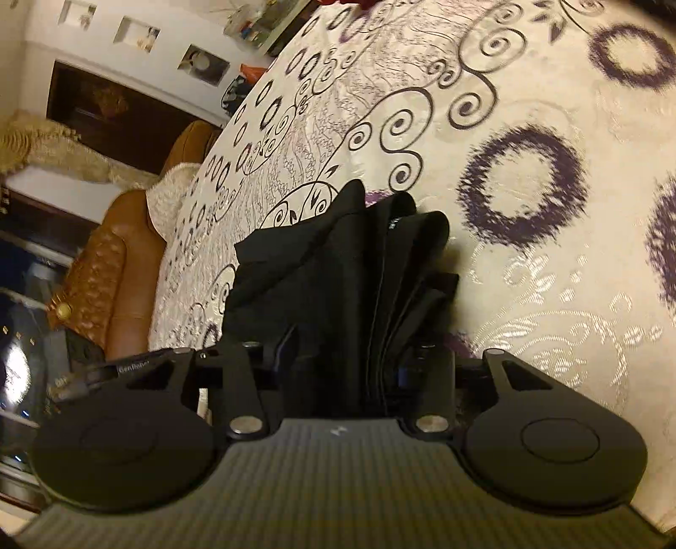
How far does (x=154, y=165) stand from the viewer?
2.54m

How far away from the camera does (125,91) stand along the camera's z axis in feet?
6.06

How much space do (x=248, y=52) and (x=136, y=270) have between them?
1.61 m

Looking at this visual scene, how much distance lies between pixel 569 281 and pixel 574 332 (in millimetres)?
18

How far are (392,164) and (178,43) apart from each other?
2388 millimetres

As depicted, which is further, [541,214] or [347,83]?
[347,83]

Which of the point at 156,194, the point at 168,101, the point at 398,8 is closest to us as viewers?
the point at 398,8

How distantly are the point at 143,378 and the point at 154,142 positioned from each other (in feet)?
9.79

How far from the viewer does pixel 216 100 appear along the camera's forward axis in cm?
208.8

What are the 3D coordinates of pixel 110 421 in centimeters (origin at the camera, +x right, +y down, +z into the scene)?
(-4.7, 3.3, 4.5)

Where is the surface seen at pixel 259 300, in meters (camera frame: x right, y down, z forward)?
(-0.051, 0.025, 0.190)

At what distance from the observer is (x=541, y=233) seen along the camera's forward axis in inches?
4.05

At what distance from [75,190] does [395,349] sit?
312.0 cm

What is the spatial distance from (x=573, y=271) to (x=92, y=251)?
217.4cm

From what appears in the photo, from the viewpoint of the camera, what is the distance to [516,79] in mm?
126

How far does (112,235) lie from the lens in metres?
1.58

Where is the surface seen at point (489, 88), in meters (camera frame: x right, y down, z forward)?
(0.081, -0.093, 0.139)

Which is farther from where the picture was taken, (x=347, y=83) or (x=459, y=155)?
(x=347, y=83)

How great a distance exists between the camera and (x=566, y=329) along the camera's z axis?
0.09 meters

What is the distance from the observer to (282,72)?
1.601ft

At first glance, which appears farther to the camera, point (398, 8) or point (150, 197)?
point (150, 197)

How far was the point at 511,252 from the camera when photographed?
0.366ft

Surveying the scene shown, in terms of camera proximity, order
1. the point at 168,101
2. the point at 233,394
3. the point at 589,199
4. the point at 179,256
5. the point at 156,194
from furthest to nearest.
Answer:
the point at 168,101, the point at 156,194, the point at 179,256, the point at 589,199, the point at 233,394
